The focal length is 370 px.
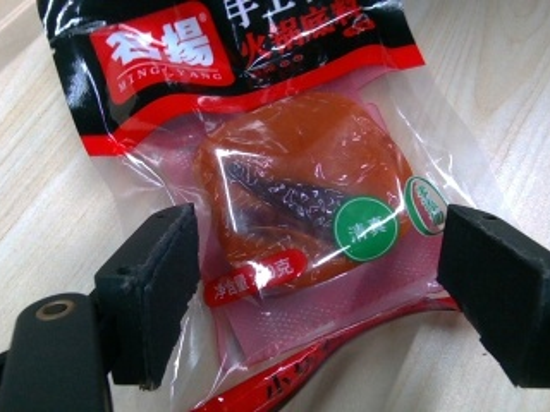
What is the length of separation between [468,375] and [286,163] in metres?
0.08

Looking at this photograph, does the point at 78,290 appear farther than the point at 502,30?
No

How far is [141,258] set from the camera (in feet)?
0.22

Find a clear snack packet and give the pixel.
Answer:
(301,172)

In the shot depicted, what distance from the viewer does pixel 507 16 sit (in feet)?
0.49

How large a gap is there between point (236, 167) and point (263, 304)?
0.03m

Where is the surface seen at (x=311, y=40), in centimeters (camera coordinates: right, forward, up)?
(1.3, 12.9, 5.8)

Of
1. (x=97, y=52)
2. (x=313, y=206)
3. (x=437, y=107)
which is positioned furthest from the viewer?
(x=437, y=107)

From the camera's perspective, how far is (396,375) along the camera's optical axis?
10.6 cm

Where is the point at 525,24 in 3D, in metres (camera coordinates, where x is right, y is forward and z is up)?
(0.102, 0.147, 0.074)

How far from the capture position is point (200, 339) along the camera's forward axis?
0.359 feet

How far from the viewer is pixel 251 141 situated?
0.310 feet

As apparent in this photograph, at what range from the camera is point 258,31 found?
5.05 inches

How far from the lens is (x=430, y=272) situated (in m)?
0.09

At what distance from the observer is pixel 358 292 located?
93 millimetres

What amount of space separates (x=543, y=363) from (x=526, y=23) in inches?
5.64

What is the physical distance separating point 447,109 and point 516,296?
0.09 metres

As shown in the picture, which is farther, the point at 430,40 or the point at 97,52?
the point at 430,40
